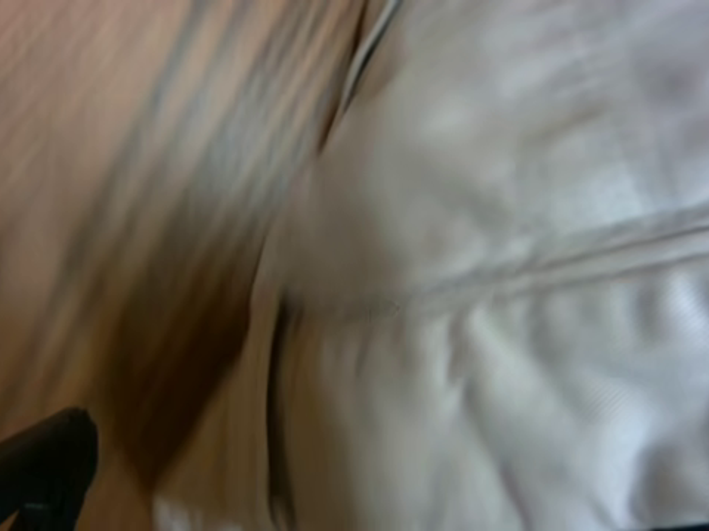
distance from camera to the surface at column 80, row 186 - 13cm
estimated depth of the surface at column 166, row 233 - 14cm
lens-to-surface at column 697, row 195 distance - 18cm
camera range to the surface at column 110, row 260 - 13cm
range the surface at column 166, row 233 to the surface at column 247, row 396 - 6cm
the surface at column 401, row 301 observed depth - 16cm
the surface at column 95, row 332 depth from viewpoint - 13cm
